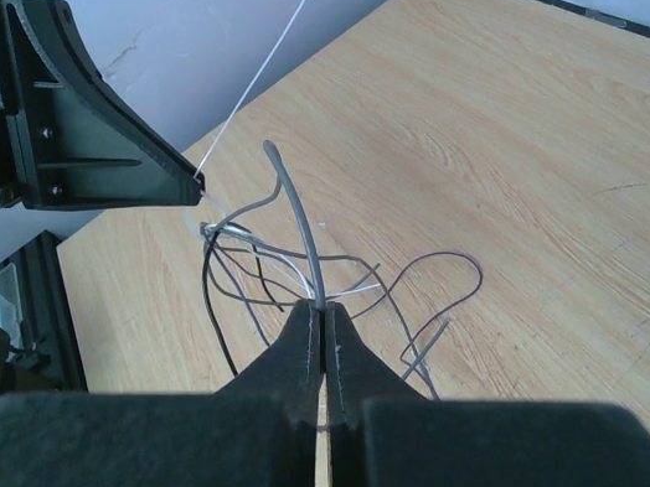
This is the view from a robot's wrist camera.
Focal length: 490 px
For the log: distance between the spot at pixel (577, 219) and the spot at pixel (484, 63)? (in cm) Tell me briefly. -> Roughly 25.0 centimetres in a straight line.
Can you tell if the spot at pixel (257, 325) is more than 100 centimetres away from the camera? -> No.
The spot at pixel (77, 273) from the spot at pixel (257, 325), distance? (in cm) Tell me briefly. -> Looks like 31.4 centimetres.
